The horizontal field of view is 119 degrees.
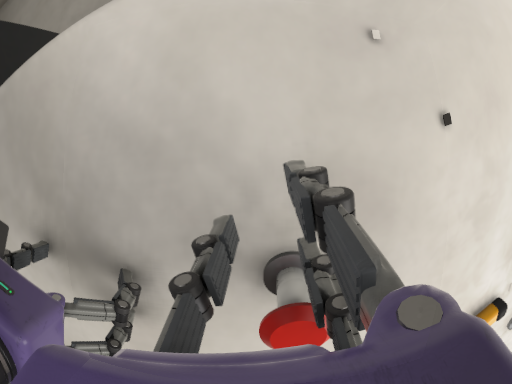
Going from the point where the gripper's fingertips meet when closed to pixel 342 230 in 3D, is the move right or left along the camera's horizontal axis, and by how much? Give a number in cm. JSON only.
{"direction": "right", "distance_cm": 1.7}

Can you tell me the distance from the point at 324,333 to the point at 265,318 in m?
0.04

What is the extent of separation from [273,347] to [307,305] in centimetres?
4.4

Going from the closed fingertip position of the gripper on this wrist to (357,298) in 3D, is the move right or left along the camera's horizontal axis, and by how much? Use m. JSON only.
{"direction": "right", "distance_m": 0.017}

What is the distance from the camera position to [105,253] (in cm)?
22.8

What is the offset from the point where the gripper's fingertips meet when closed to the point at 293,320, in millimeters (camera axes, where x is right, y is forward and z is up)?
(19, -1, -57)

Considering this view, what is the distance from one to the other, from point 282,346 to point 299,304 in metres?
0.04

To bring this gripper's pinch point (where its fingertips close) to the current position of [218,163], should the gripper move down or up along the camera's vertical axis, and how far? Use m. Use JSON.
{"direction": "up", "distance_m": 0.049}

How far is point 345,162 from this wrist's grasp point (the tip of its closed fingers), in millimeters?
95

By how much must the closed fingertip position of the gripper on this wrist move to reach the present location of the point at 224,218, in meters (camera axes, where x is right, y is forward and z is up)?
(-0.025, 0.010, 0.010)

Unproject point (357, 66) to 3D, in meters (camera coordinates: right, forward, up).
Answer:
(0.079, 0.164, 0.098)

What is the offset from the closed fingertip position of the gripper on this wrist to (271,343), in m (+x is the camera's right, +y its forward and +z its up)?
(0.006, 0.006, -0.081)

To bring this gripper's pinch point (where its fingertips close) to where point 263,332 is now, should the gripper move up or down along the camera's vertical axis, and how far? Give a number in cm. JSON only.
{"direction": "down", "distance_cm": 7.2}

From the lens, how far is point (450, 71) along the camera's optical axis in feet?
0.51

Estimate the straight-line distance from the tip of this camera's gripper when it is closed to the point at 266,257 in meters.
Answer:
0.08

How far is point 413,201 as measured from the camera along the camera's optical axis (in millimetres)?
196

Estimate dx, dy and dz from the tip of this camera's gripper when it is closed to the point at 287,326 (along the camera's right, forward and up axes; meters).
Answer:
(0.016, 0.000, -0.062)

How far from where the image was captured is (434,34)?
146 mm

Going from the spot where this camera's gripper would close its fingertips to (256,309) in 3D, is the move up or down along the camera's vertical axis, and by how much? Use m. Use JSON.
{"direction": "down", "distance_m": 0.098}

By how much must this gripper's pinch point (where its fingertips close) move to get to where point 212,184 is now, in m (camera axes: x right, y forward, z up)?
(-0.040, 0.054, 0.033)
